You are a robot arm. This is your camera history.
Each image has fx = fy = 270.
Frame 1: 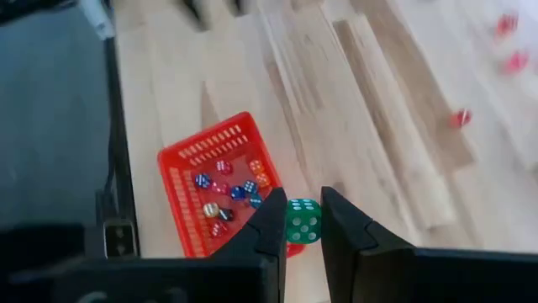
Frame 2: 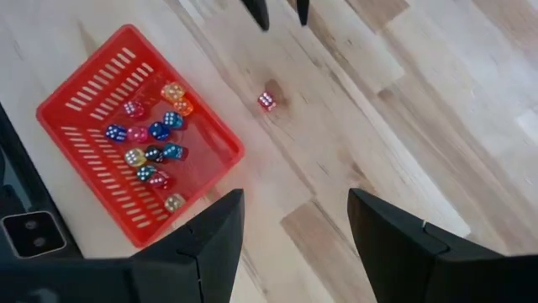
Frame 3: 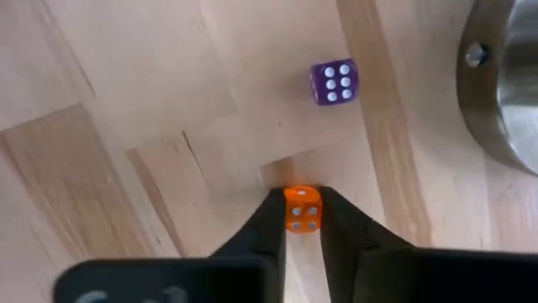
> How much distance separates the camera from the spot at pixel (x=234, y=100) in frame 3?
4.0 inches
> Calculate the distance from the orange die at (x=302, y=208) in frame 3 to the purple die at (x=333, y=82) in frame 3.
1.9 inches
